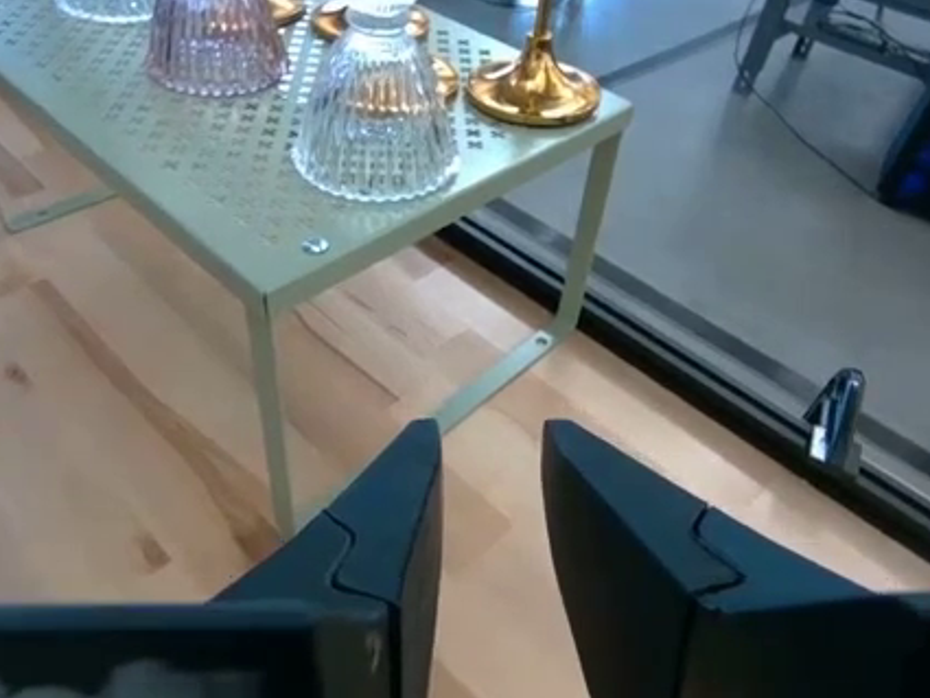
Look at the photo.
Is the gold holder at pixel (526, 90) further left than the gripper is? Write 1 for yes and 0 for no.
0
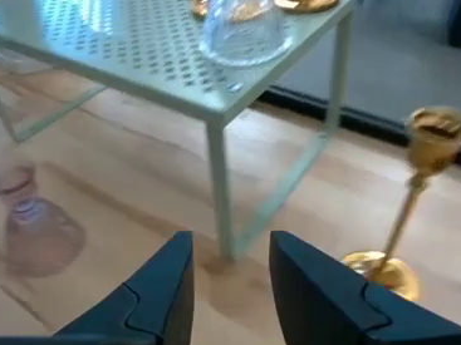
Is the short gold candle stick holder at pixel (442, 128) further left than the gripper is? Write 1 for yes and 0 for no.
0
